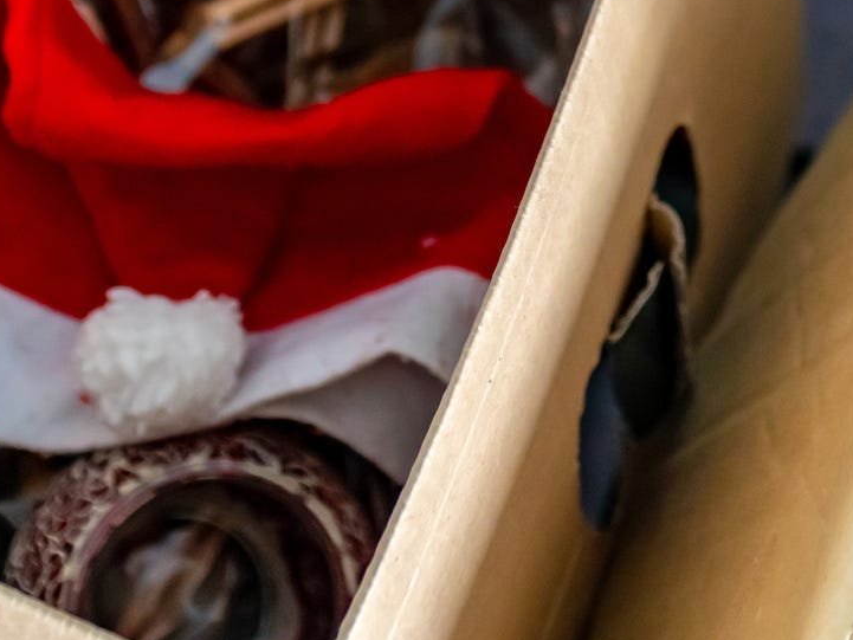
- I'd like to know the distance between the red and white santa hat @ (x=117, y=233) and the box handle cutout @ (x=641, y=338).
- 163 mm
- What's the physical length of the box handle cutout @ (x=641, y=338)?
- 123 mm
